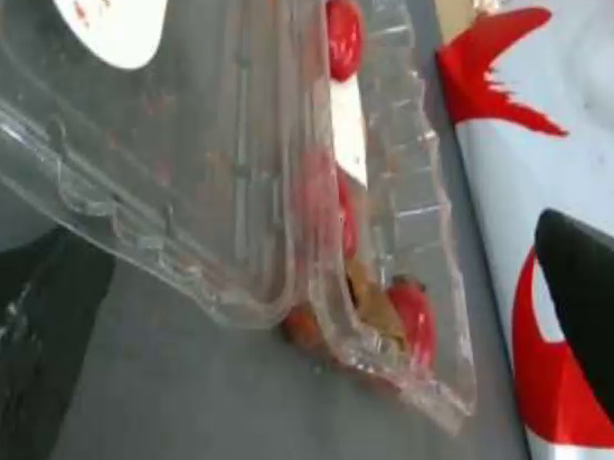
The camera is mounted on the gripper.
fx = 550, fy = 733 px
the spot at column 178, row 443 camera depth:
13cm.
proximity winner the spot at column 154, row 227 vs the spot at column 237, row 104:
The spot at column 154, row 227.
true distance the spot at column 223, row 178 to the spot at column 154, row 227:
3cm.
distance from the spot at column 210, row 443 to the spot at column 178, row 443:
1cm.
